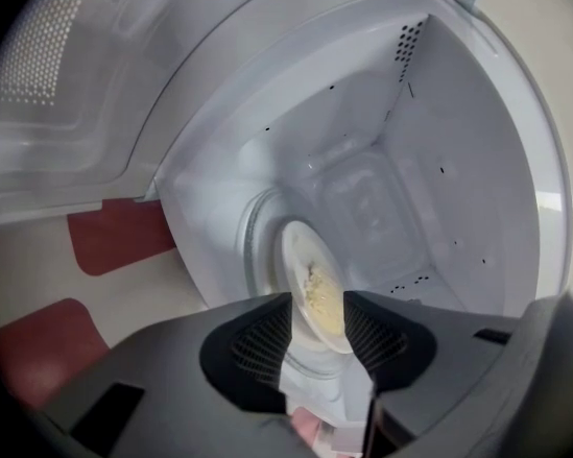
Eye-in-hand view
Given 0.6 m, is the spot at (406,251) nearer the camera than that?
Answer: Yes.
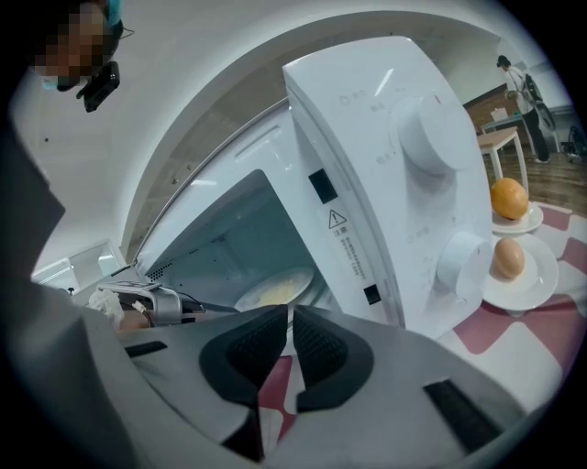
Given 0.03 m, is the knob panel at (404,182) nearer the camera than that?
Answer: No.
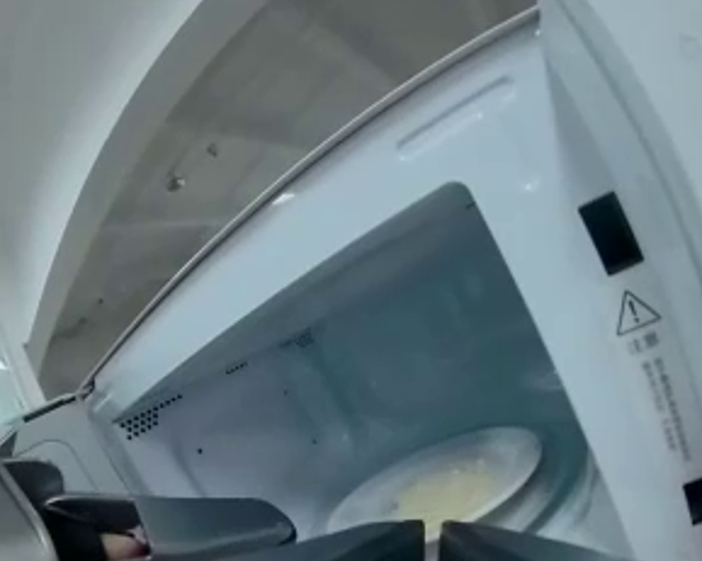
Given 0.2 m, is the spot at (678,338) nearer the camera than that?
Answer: Yes.
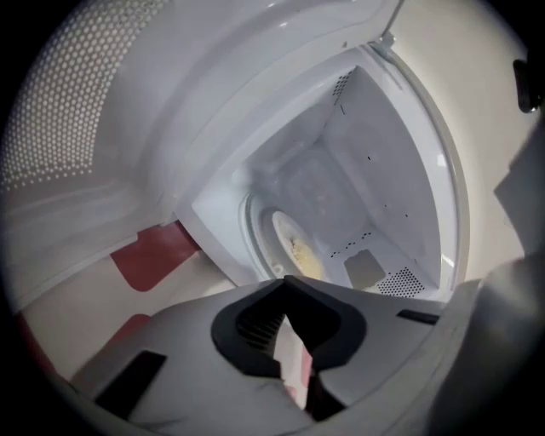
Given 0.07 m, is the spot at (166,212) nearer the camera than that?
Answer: No.
